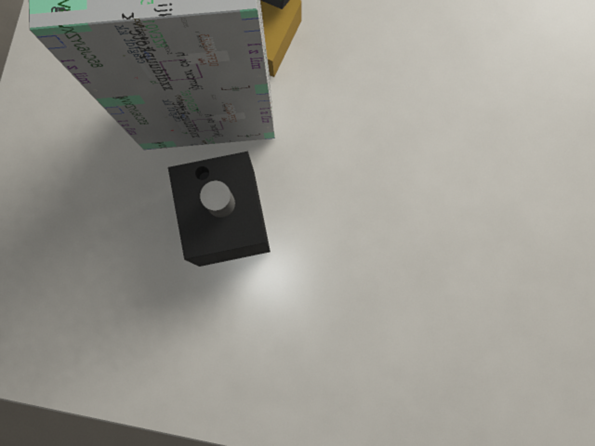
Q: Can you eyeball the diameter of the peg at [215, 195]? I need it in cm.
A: 2.4 cm.
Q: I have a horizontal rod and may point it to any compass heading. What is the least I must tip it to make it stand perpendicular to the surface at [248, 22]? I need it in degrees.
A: 0°.
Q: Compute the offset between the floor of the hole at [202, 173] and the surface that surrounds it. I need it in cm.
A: 2.2 cm.
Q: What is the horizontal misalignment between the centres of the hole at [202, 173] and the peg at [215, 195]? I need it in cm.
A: 3.1 cm.
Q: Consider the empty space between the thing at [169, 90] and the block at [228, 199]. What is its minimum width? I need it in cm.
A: 3.2 cm.
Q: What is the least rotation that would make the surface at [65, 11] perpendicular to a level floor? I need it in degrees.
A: 90°.
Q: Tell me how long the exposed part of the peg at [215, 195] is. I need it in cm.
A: 3.5 cm.
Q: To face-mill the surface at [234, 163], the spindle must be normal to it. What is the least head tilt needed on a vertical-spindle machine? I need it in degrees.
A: 0°.
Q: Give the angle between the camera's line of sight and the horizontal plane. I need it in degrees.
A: 81°.
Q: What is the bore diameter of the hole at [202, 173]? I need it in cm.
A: 1.2 cm.
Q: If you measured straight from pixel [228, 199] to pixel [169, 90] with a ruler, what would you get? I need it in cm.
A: 9.4 cm.
